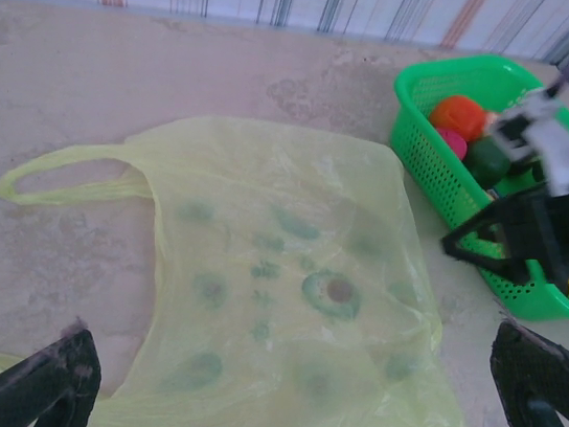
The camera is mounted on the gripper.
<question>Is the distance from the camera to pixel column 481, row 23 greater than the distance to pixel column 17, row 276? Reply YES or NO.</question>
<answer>YES</answer>
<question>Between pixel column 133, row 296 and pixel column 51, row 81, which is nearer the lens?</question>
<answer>pixel column 133, row 296</answer>
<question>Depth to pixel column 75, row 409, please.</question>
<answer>3.5 in</answer>
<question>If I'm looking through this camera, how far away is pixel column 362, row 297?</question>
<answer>17.4 in</answer>
